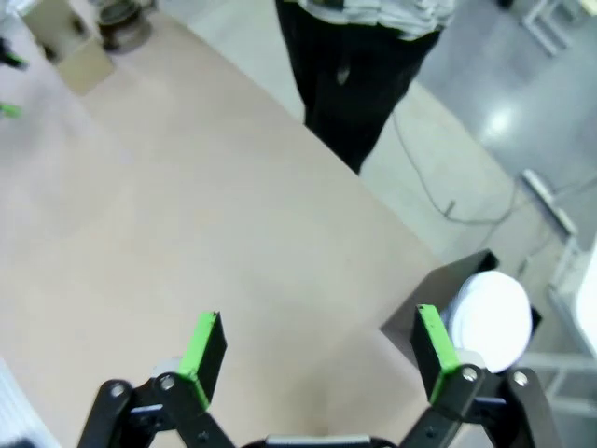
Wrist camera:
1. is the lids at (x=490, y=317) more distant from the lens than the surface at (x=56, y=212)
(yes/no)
no
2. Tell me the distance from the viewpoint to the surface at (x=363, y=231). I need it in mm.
about 456 mm
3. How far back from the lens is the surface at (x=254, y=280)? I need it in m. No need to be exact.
about 0.43 m
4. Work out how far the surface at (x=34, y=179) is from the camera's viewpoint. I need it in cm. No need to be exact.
about 43 cm
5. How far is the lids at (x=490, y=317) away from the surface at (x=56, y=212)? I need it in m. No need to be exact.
about 0.58 m
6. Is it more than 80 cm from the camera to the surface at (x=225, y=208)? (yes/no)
no
